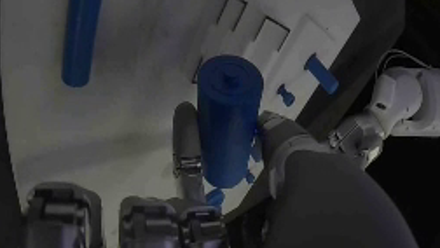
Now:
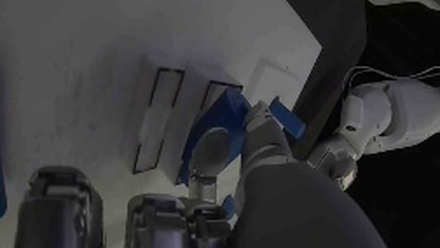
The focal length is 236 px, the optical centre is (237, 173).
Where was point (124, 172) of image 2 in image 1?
[184, 80]
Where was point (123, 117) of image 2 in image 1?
[191, 31]
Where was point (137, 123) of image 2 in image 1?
[202, 37]
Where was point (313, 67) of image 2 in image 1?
[351, 35]
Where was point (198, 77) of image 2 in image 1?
[256, 10]
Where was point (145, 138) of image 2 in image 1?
[207, 53]
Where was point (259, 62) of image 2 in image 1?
[304, 15]
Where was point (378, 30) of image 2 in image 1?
[416, 20]
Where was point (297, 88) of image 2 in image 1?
[334, 50]
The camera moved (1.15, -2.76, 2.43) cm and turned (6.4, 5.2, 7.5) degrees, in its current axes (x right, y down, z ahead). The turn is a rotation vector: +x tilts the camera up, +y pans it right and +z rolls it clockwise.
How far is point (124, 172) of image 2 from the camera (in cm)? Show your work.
Same point in image 1: (184, 80)
Lens distortion: too large to triangulate
Estimated depth ≈ 14.2 cm
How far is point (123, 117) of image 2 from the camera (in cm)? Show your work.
Same point in image 1: (191, 31)
Lens distortion: too large to triangulate
Estimated depth ≈ 11.9 cm
